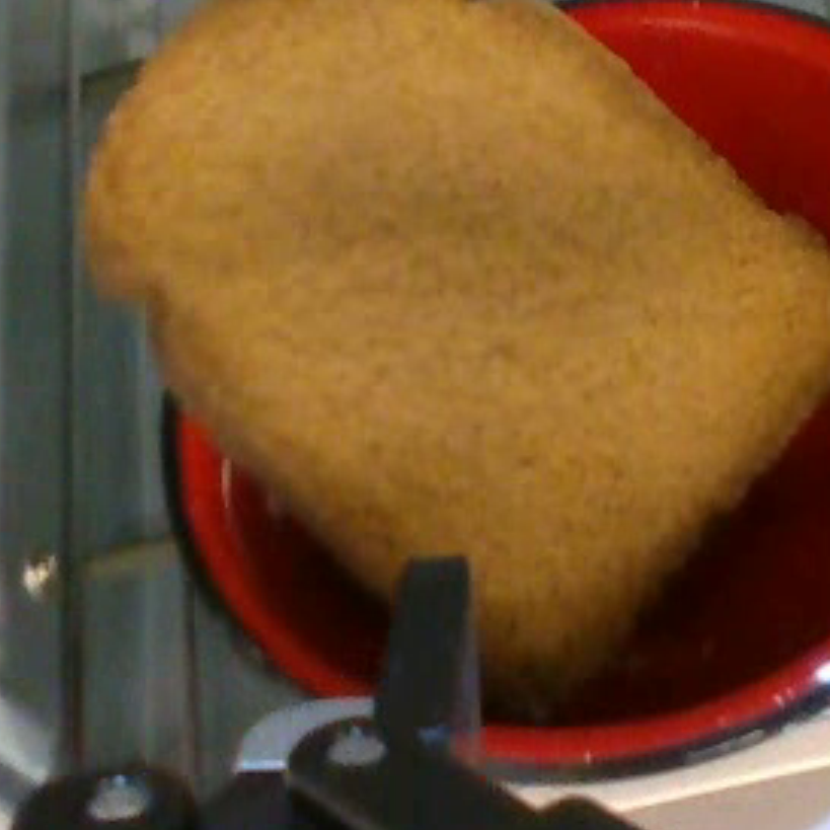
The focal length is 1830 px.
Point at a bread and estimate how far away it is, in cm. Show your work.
Location: (463, 296)
Edges: (159, 49), (717, 516)
Size in the image = √((717 - 159)² + (516 - 49)²) = 728 px
Physical size ≈ 13.0 cm
Distance from the camera = focal length · physical size / size in the image = 1830 · 13.0 / 728 = 32.7 cm
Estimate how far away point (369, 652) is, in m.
0.306
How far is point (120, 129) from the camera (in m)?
0.326
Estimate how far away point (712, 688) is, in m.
0.295
